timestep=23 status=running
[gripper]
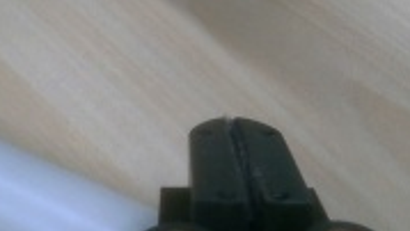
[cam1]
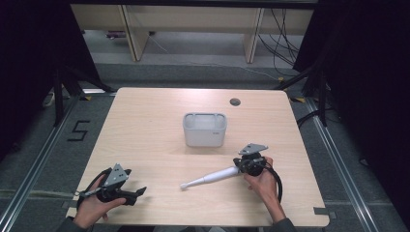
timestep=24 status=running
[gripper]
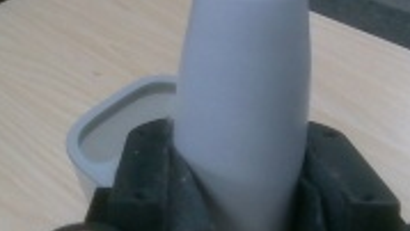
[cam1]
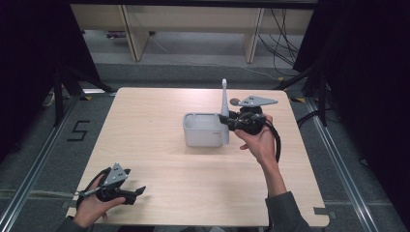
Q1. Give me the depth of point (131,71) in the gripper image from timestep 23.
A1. Close to 14.8 cm.

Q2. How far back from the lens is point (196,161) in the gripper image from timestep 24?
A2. Somewhere near 8.8 cm.

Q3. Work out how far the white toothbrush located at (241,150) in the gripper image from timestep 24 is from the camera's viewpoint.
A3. The white toothbrush located at (241,150) in the gripper image from timestep 24 sits about 8.5 cm away.

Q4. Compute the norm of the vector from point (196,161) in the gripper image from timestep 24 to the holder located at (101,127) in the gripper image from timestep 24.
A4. Around 17.4 cm.

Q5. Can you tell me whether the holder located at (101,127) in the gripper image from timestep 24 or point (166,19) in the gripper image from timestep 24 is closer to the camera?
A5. The holder located at (101,127) in the gripper image from timestep 24 is closest.

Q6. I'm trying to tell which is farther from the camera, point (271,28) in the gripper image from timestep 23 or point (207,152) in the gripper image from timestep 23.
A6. The farther one is point (271,28) in the gripper image from timestep 23.

